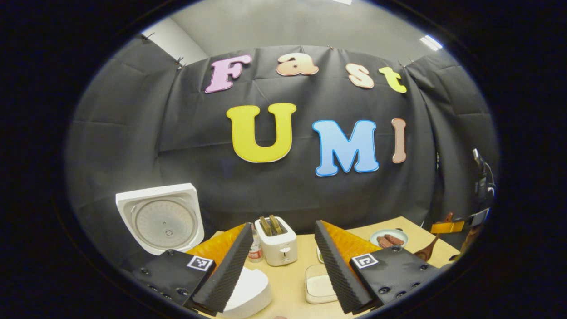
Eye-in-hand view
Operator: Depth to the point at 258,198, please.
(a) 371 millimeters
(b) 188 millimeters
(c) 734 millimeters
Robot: c
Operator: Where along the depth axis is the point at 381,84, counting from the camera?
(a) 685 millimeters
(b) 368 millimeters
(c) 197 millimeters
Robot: a
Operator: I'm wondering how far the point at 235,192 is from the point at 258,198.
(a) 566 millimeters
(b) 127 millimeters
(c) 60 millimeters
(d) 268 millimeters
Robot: b
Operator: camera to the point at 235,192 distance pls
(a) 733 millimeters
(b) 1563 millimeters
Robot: a
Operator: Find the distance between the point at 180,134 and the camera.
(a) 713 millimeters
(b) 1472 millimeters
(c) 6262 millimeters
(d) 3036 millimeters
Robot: a
